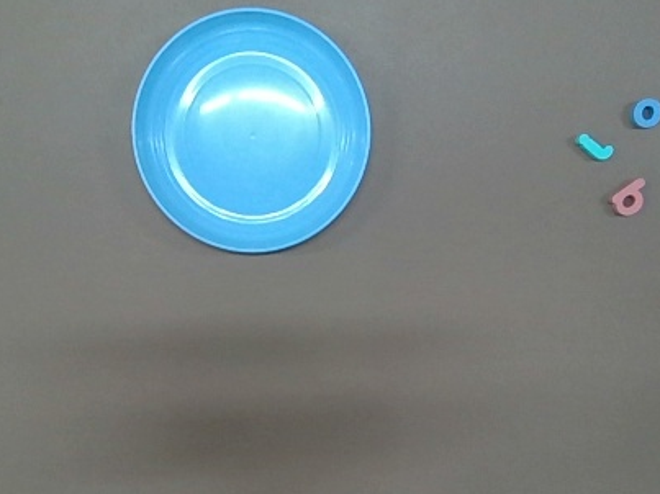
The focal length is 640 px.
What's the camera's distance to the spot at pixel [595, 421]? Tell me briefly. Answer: Depth: 614 millimetres.
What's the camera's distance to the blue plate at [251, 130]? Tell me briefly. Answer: Depth: 554 millimetres.
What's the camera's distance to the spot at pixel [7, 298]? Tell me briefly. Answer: Depth: 554 millimetres.
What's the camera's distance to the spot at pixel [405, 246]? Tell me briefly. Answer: Depth: 580 millimetres.
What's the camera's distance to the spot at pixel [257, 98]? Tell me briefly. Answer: Depth: 552 millimetres.
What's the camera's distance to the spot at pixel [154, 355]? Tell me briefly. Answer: Depth: 570 millimetres.
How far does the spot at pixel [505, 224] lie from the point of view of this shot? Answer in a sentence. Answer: It's roughly 585 millimetres from the lens.
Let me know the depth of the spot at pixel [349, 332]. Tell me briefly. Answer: 584 millimetres.
